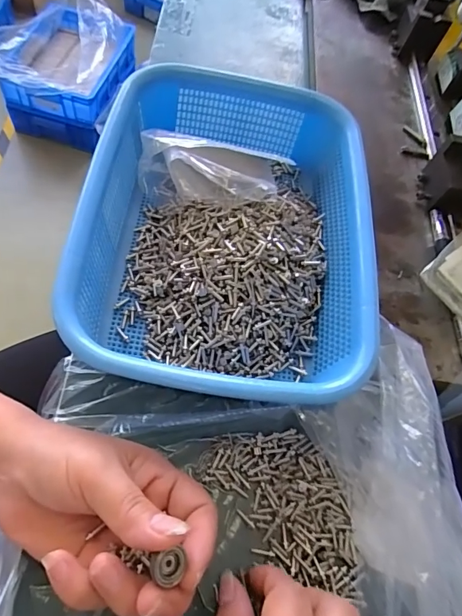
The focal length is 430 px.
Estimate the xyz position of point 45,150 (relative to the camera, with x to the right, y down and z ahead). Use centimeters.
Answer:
(-64.6, -54.2, 143.2)

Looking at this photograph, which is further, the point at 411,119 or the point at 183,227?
the point at 411,119

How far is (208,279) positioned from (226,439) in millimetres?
116

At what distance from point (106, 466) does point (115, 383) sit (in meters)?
0.09

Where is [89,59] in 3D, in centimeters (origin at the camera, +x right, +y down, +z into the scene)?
(-42.6, -73.9, 124.2)

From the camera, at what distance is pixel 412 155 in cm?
45.4

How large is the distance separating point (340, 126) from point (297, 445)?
10.58 inches

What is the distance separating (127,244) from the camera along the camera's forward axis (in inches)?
14.14

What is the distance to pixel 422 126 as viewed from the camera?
0.47 metres

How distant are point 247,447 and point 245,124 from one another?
0.29 metres

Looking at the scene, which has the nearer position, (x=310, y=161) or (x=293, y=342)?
(x=293, y=342)

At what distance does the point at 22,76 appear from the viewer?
1177 mm

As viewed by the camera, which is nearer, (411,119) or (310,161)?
(310,161)

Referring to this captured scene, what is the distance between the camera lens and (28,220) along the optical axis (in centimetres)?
130.2

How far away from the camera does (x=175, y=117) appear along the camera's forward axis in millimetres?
404

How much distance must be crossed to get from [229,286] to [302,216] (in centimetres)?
11.3

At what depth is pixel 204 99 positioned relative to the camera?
1.275 ft

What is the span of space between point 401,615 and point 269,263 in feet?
0.76

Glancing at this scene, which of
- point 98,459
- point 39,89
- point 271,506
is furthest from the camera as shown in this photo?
point 39,89

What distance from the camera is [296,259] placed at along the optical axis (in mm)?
345

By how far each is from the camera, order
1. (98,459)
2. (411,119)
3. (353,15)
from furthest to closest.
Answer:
(353,15) > (411,119) > (98,459)

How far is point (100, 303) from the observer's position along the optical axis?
0.31 m

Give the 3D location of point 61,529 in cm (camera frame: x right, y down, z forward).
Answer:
(-9.5, 12.2, 23.1)
